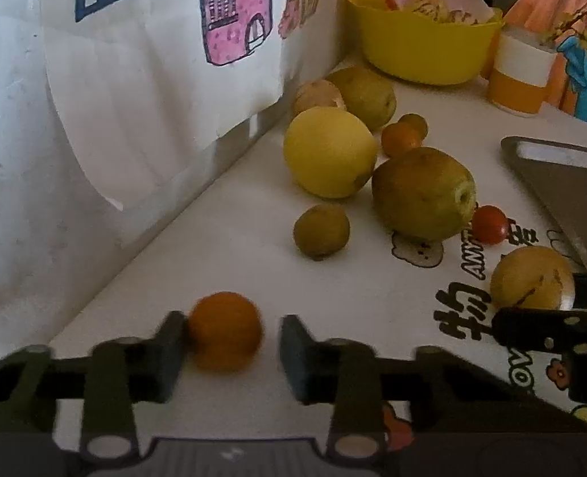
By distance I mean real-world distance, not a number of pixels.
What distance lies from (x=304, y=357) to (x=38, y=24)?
0.131 m

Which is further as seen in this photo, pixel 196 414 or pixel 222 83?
pixel 222 83

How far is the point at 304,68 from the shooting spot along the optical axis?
378mm

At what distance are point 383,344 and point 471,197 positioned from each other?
9.3cm

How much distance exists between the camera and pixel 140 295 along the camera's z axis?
7.09 inches

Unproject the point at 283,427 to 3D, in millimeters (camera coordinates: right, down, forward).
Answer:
(-2, 68, 142)

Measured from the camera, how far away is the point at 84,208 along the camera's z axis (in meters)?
0.159

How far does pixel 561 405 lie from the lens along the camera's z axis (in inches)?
6.20

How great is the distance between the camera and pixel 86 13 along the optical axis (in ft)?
0.399

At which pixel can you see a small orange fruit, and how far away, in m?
[224,331], 0.139 m

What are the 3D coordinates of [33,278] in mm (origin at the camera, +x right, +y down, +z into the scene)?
(-99, 17, 140)

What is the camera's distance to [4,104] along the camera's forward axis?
10.4 cm

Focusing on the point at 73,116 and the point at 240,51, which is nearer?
the point at 73,116

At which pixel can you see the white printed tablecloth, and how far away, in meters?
[286,272], 0.208 meters

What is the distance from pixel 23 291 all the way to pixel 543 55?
21.85 inches

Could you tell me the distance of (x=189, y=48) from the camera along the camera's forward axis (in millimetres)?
184

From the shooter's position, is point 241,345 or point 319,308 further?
point 319,308

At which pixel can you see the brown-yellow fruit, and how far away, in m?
(531, 277), 0.178 m

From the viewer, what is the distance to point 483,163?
0.340 meters

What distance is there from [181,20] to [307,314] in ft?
0.484
